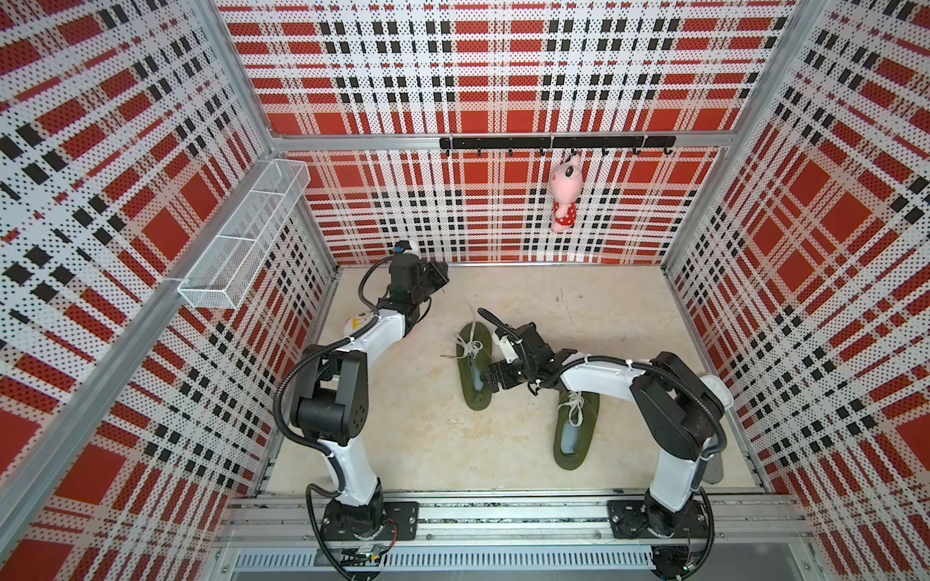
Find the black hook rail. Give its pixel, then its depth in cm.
(636, 144), 90.8 cm
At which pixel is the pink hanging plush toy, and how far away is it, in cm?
(565, 174), 91.9 cm
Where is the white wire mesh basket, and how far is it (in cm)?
(218, 280), 69.3 cm
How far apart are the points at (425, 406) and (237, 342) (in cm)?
46.0
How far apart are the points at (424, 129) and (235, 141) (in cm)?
43.3
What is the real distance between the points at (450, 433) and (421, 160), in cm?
72.6
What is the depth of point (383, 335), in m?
0.63
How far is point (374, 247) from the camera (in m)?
1.23
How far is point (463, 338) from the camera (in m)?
0.96
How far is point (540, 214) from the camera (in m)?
1.14
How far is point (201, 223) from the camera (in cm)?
71.2
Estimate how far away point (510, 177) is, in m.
1.03
